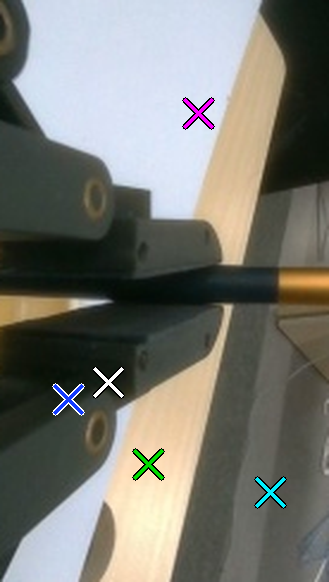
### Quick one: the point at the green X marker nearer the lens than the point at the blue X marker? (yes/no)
No

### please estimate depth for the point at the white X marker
7.7 centimeters

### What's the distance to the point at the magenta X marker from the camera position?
39.7 centimeters

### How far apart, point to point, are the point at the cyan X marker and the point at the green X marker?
147.8 centimeters

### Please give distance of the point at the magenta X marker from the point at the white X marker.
35.7 centimeters

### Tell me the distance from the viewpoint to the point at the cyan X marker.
168.4 centimeters

